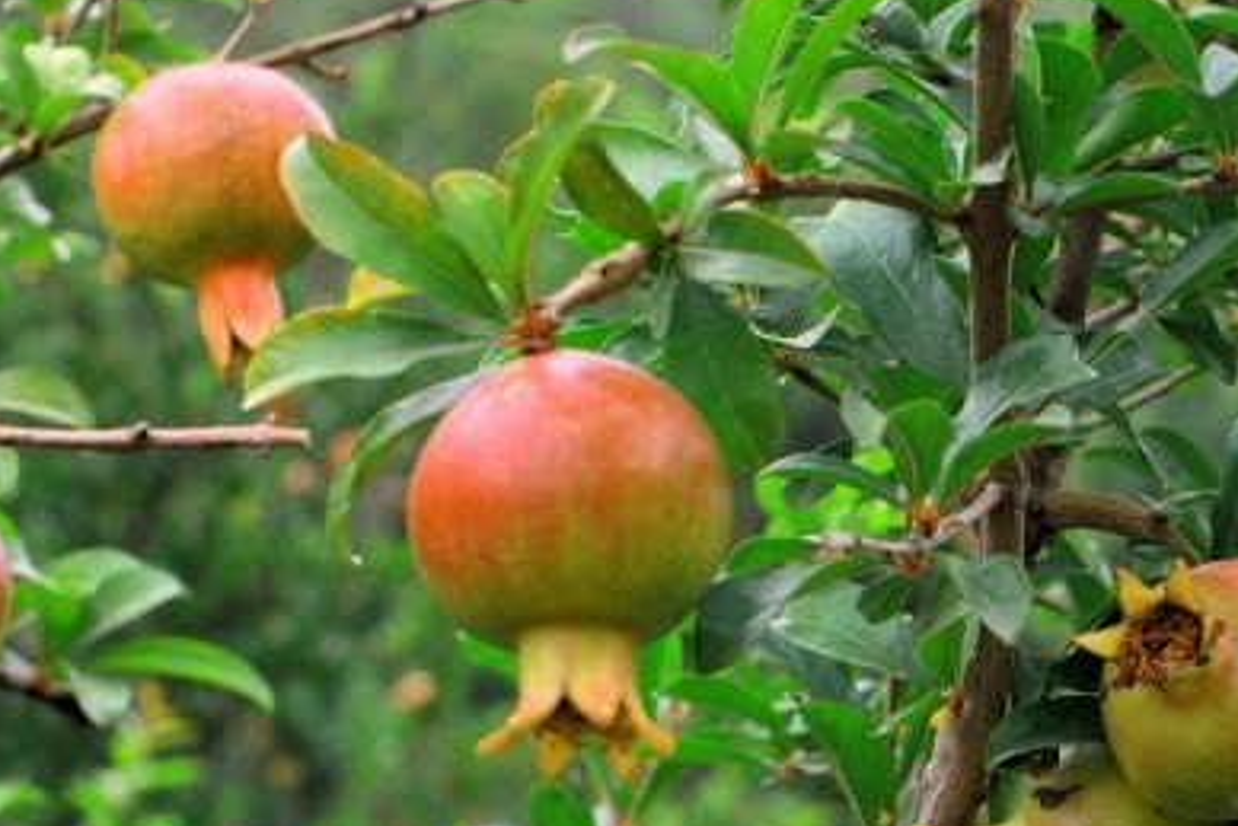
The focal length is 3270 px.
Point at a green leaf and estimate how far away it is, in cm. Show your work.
Pixel: (349, 349)
Endpoints: (244, 374), (492, 339)
Size in pixels = sqrt((492 - 244)^2 + (374 - 339)^2) = 250 px
Real size: about 5.2 cm
Distance from the camera = focal length * real size / size in pixels = 3270 * 5.2 / 250 = 68.0 cm
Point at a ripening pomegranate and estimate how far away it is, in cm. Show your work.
Pixel: (572, 537)
Endpoints: (566, 352), (566, 763)
Size in pixels = 763 - 352 = 411 px
Real size: about 8.0 cm
Distance from the camera = focal length * real size / size in pixels = 3270 * 8.0 / 411 = 63.6 cm
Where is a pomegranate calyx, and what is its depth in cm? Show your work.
Pixel: (579, 700)
Endpoints: (518, 668), (671, 744)
Size in pixels = sqrt((671 - 518)^2 + (744 - 668)^2) = 171 px
Real size: about 3.4 cm
Distance from the camera = focal length * real size / size in pixels = 3270 * 3.4 / 171 = 65.0 cm
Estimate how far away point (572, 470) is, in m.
0.631
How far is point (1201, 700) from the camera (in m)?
0.687
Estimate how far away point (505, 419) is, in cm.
63.8
